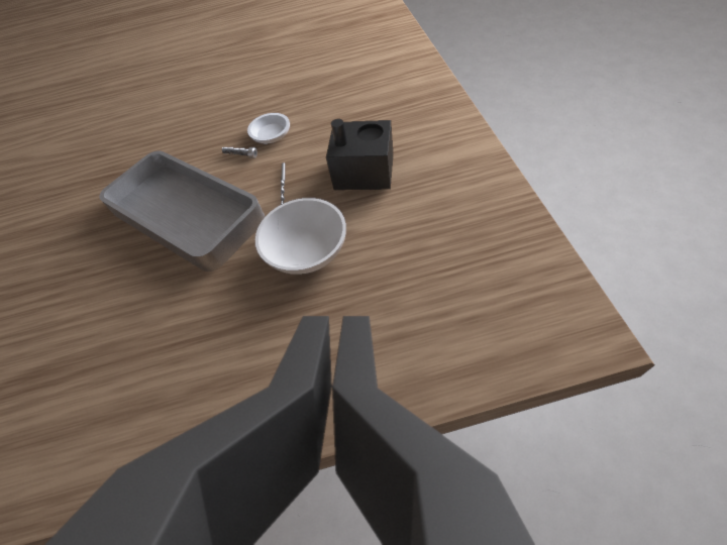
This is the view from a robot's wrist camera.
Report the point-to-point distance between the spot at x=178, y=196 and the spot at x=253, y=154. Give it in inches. approximately 4.0 inches
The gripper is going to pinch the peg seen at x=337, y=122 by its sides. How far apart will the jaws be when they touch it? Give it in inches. approximately 0.5 inches
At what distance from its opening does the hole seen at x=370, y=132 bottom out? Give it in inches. approximately 0.2 inches
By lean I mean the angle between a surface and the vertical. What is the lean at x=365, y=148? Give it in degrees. approximately 90 deg
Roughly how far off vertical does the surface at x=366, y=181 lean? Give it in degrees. approximately 0 deg
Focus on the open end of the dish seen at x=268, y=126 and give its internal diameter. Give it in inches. approximately 1.8 inches
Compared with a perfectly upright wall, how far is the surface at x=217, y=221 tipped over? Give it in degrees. approximately 90 deg
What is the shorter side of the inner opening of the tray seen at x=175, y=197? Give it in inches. approximately 3.2 inches
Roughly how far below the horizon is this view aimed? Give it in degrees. approximately 56 deg
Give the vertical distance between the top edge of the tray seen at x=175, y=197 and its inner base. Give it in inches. approximately 0.8 inches
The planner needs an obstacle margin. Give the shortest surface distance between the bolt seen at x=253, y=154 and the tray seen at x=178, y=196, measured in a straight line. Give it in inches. approximately 1.8 inches
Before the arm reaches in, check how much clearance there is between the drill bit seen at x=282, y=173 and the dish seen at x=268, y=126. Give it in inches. approximately 1.5 inches
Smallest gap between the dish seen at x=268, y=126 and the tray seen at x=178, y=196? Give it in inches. approximately 3.1 inches
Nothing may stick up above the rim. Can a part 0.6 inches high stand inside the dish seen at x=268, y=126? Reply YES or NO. NO
